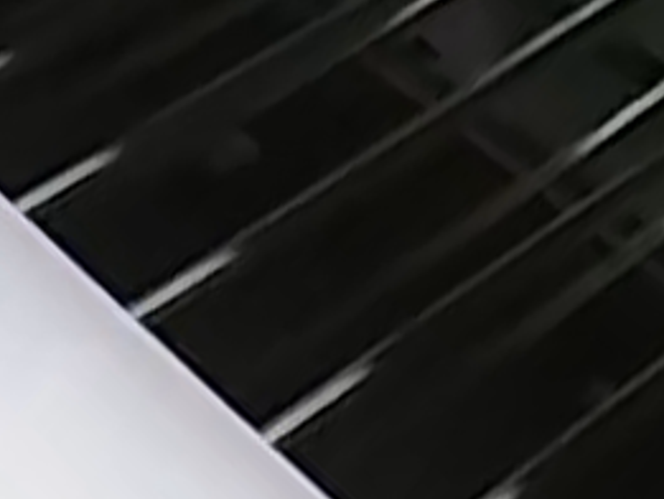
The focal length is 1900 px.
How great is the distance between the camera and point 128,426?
549 millimetres

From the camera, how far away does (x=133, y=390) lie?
0.56 metres

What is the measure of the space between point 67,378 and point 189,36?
22.1cm

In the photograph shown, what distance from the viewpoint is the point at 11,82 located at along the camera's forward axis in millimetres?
712

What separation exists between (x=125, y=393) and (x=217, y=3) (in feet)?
0.78

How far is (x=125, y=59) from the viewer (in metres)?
0.72

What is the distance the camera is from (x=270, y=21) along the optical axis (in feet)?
2.44

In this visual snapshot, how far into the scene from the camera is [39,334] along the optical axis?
0.55 metres

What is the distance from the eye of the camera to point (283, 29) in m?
0.74

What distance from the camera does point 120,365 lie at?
55.7 cm

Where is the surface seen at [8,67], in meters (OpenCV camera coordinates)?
(-0.123, -0.069, 0.715)

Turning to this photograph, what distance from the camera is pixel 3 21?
0.73 meters

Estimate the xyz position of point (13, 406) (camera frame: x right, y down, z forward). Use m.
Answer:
(-0.091, 0.045, 0.542)

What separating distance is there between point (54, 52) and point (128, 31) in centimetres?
3.1

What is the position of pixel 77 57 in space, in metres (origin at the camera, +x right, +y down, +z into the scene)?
(-0.097, -0.074, 0.722)
